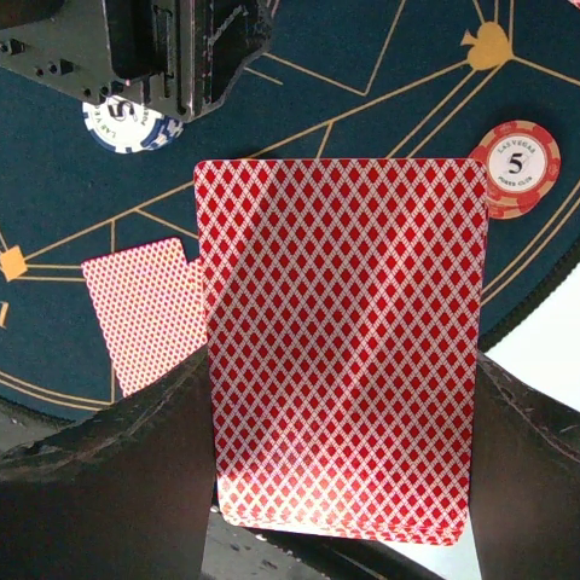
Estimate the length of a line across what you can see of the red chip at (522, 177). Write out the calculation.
Actual size ≈ 4.1 cm
Endpoints: (505, 124), (532, 207)
Size in pixels = √((532 - 505)² + (207 - 124)²) = 87 px
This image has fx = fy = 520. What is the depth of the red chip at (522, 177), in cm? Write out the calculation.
Depth = focal length · actual size / size in pixels = 520 · 4.1 / 87 = 24.5 cm
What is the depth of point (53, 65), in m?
0.162
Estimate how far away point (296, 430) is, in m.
0.123
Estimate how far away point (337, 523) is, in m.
0.128
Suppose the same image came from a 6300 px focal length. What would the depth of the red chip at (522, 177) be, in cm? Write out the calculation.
Depth = focal length · actual size / size in pixels = 6300 · 4.1 / 87 = 296.9 cm
